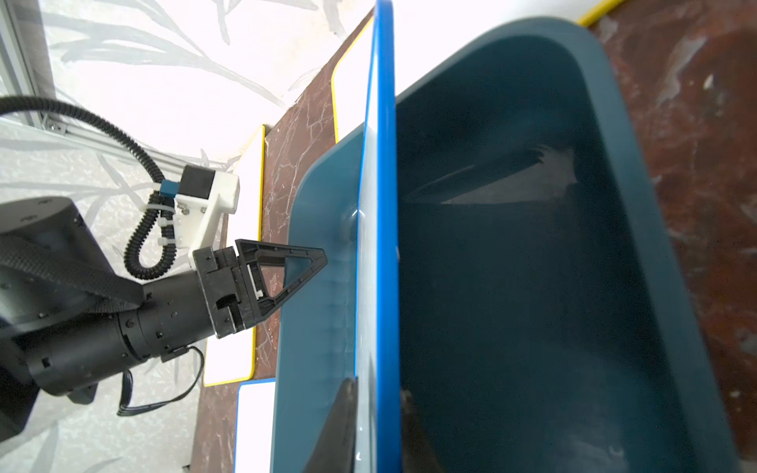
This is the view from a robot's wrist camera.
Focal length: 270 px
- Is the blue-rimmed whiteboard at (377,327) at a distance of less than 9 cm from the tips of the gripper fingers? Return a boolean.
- True
